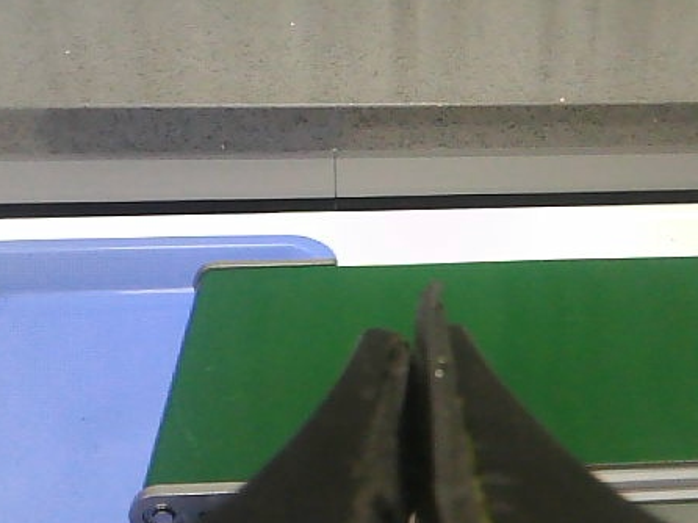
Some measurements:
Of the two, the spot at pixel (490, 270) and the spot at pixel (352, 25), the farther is the spot at pixel (352, 25).
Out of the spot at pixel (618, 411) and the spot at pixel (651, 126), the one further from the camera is the spot at pixel (651, 126).
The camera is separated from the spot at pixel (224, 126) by 57.9 centimeters.
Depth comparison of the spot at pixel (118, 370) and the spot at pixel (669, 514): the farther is the spot at pixel (118, 370).
